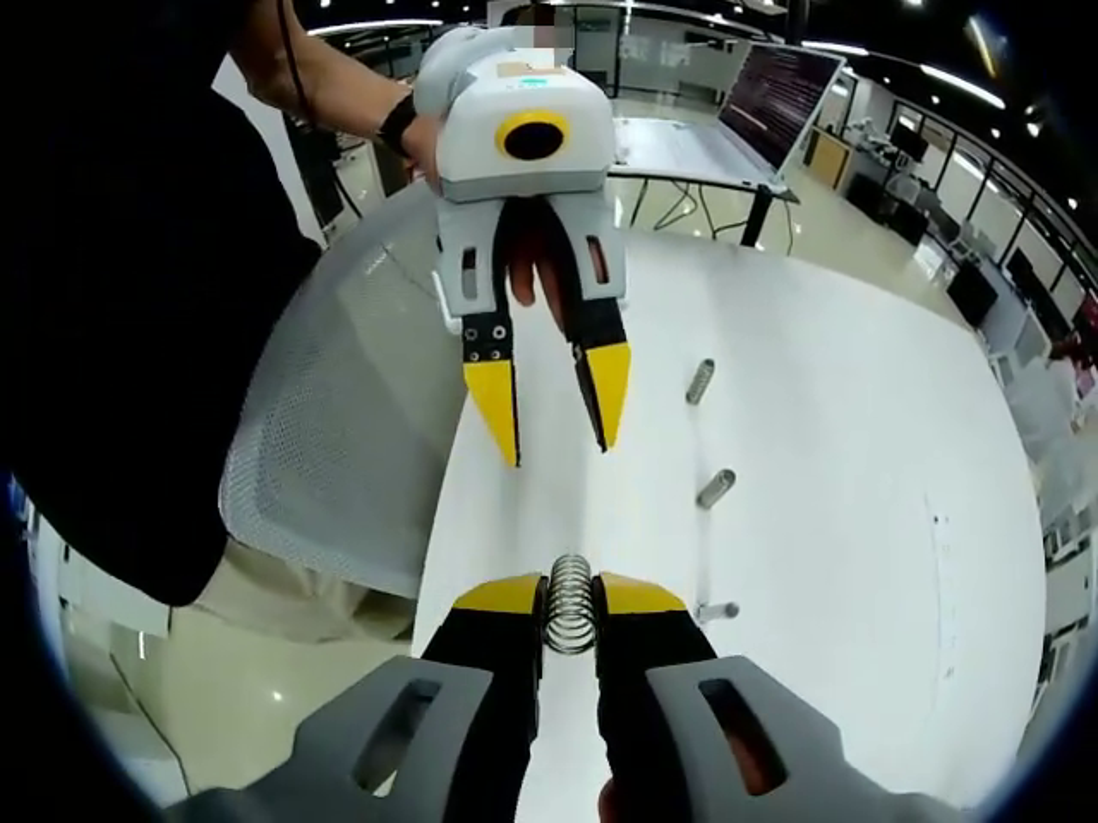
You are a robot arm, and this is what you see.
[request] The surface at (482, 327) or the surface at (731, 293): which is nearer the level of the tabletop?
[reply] The surface at (731, 293)
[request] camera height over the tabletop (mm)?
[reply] 292 millimetres
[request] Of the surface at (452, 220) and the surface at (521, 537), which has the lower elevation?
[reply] The surface at (521, 537)
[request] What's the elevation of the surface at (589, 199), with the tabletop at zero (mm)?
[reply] 217 millimetres
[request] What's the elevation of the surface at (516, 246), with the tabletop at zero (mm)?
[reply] 189 millimetres
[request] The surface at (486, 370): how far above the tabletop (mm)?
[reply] 174 millimetres
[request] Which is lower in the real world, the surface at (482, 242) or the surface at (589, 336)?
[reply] The surface at (589, 336)
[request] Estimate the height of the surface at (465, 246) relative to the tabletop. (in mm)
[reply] 206 millimetres
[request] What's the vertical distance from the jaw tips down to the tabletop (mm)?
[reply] 152 millimetres
